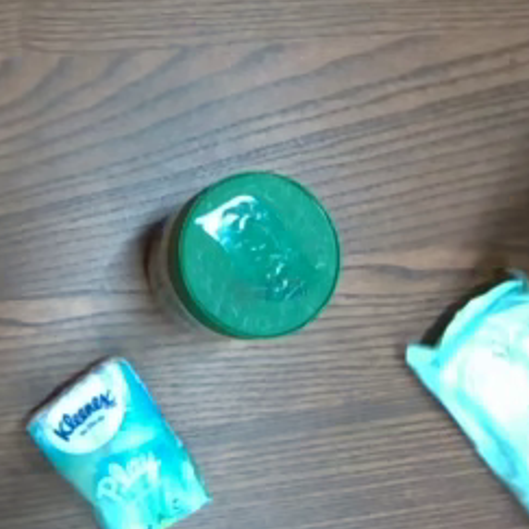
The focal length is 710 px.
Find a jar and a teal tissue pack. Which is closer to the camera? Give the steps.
Jar: at (244, 249), depth: about 27.0 cm
Teal tissue pack: at (105, 438), depth: about 30.2 cm
Compare the depths: 27.0 < 30.2
Closer to the camera: jar
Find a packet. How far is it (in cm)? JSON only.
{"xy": [506, 373], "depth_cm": 34.0}
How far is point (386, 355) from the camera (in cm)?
36.0
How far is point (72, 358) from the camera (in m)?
0.34
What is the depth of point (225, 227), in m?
0.27
